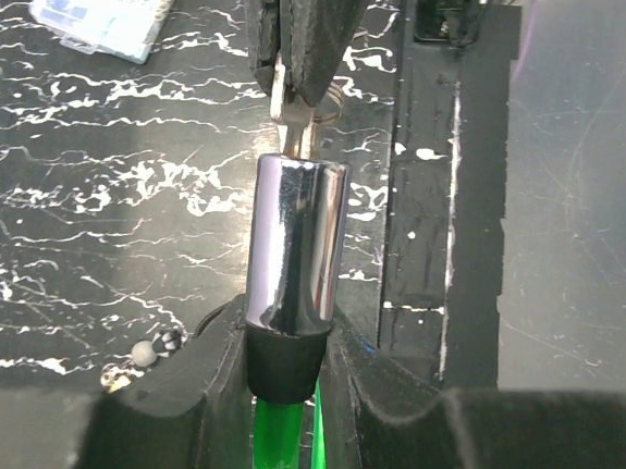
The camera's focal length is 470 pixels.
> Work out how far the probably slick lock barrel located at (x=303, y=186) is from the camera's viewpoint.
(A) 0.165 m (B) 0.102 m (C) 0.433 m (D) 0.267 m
(B) 0.102 m
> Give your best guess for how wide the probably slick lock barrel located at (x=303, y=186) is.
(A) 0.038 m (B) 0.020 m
(B) 0.020 m
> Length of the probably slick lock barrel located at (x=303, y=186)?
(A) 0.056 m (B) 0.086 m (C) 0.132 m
(A) 0.056 m
